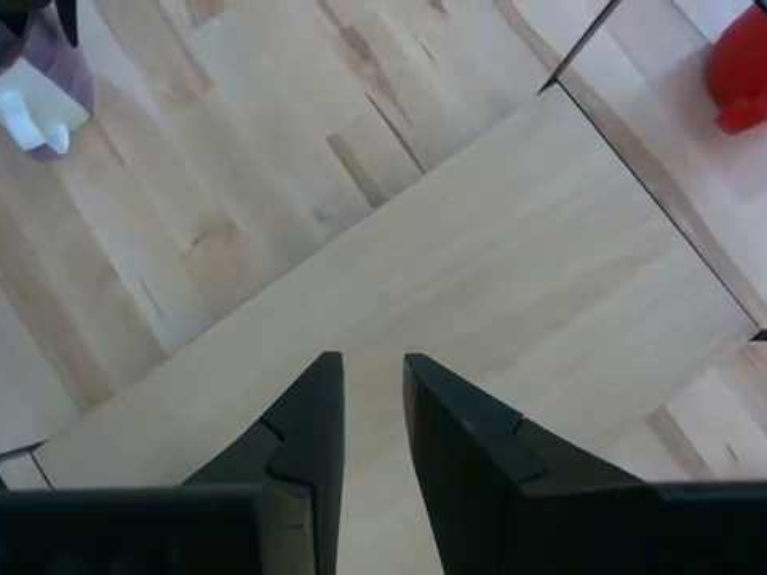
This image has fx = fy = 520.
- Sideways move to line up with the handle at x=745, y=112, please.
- right 9.7 inches
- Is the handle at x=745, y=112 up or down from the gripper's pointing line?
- up
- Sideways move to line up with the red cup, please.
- right 9.9 inches
